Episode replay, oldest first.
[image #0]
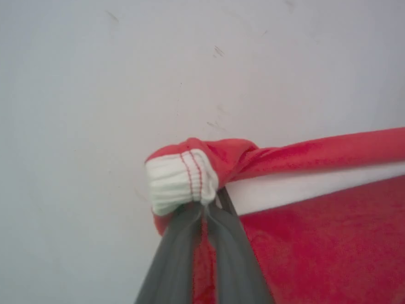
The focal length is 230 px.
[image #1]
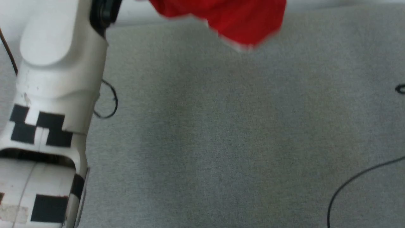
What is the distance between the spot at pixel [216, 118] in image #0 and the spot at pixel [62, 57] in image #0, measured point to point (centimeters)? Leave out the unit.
23.2

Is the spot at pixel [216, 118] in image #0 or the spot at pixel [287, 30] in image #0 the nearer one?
spot at pixel [216, 118] in image #0

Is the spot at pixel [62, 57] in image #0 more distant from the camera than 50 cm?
No

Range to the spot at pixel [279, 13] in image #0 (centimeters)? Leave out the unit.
36.0

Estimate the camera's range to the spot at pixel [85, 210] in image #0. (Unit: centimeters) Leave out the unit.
31.8

